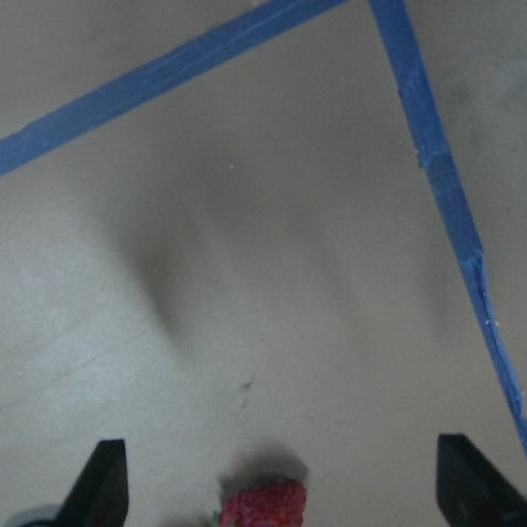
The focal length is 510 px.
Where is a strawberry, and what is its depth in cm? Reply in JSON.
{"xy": [273, 505], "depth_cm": 18.4}
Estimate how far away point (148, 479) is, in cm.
19.7
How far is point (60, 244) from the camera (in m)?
0.169
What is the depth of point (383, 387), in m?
0.194
